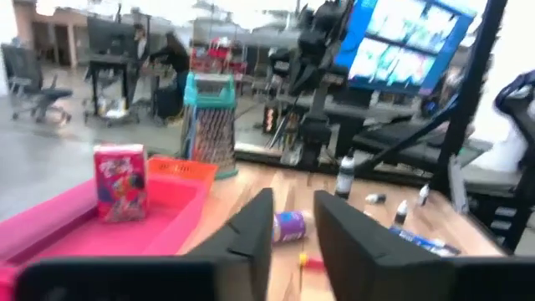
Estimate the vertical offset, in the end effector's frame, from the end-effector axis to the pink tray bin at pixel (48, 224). Down: 15.7 cm
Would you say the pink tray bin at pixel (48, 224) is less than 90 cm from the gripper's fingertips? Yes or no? Yes
